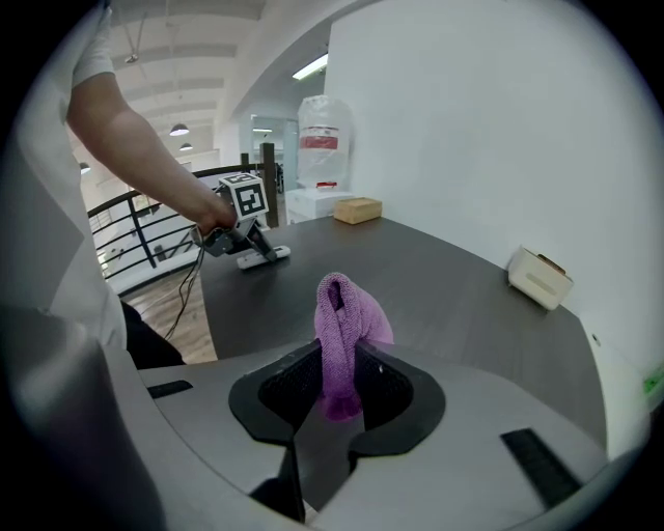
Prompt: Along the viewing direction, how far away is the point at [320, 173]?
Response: 27.7 in from the camera.

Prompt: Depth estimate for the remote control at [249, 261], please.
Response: The camera is 13.4 in from the remote control at [249, 261].

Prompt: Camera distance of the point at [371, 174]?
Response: About 29.1 in.

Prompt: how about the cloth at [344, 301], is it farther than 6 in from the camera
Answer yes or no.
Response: No

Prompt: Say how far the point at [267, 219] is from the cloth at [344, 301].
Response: 95.6 in

